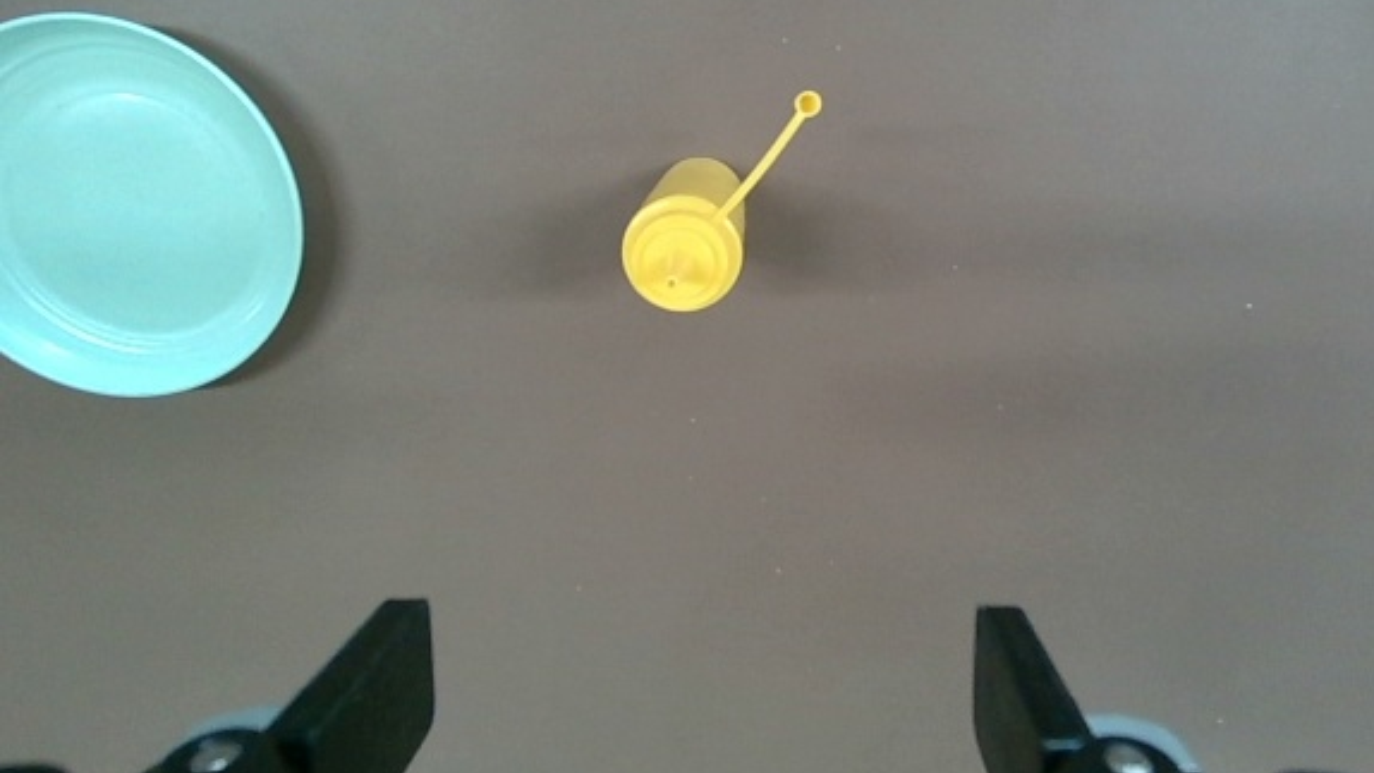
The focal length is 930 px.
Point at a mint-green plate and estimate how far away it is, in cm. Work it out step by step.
Location: (152, 214)
Opposite edges: (150, 32), (150, 393)
Span in pixels = 393 - 32 = 361 px
True span ~ 19.2 cm
Distance = focal length * true span / span in pixels = 930 * 19.2 / 361 = 49.5 cm
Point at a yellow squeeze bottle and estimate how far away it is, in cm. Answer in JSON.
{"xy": [683, 242], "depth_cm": 35.6}
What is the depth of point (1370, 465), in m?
0.555
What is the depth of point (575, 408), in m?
0.532
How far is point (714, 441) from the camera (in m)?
0.538
